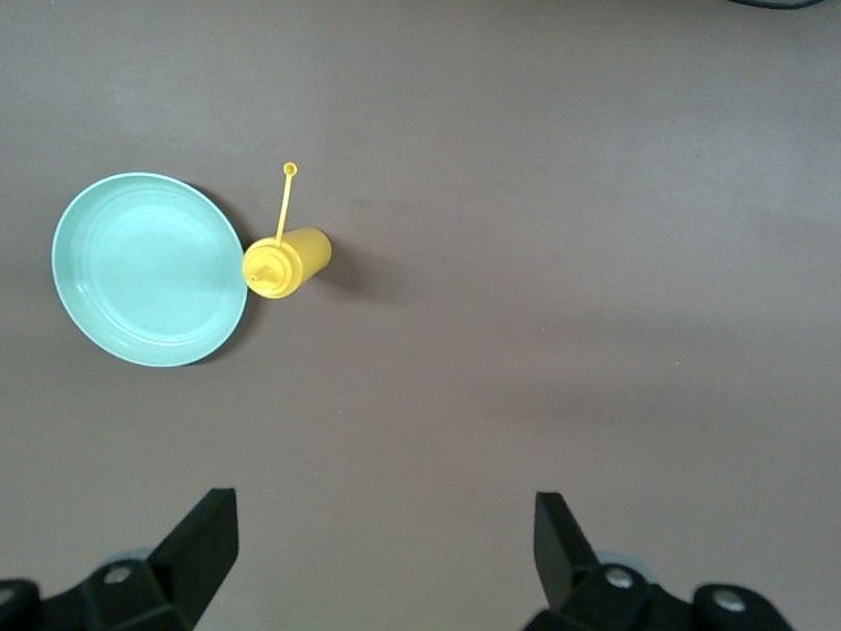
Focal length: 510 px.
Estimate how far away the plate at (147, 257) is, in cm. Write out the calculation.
True span ≈ 19.9 cm
Edges: (149, 174), (149, 366)
Apparent span = 366 - 174 = 192 px
Distance = focal length × true span / apparent span = 510 × 19.9 / 192 = 52.9 cm
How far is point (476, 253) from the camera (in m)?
0.532
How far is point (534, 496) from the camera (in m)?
0.597
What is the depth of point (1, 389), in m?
0.570
